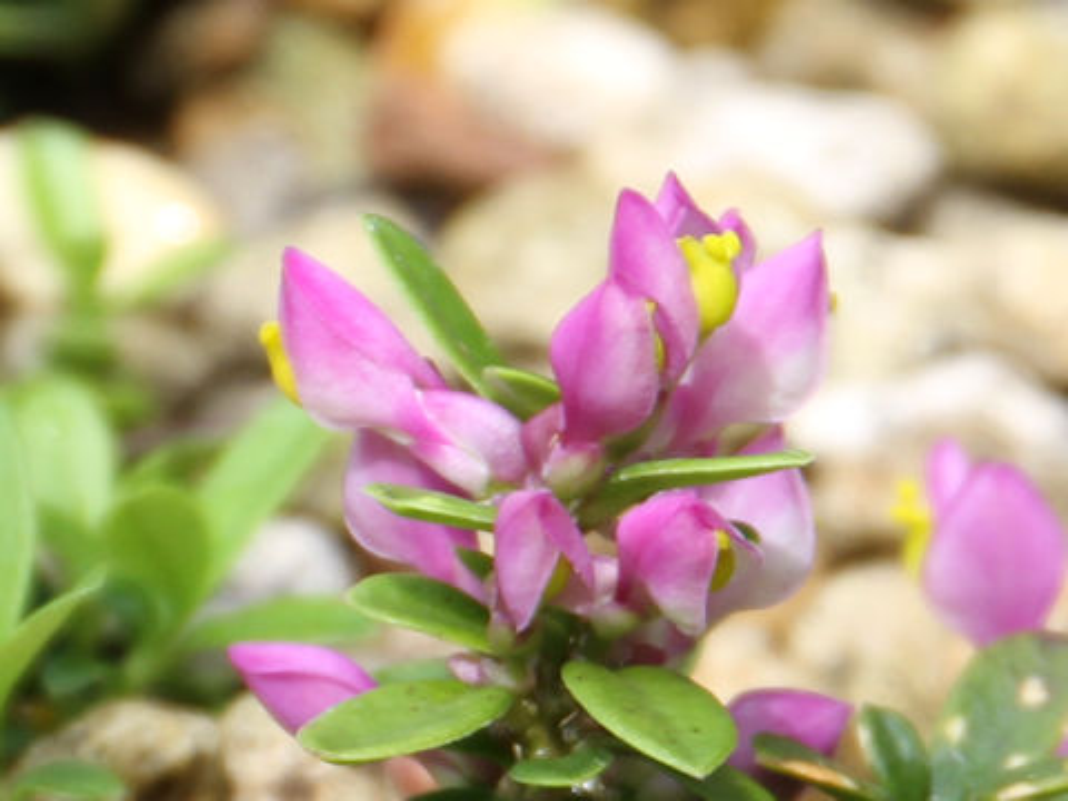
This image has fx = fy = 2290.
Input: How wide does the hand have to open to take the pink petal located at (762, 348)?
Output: The width of the pink petal located at (762, 348) is 0.5 cm.
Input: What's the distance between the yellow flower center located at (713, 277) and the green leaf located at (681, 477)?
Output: Between the yellow flower center located at (713, 277) and the green leaf located at (681, 477), the distance is 0.9 cm.
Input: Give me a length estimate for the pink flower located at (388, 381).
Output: In the real world, the longest dimension of the pink flower located at (388, 381) is about 1.4 cm.
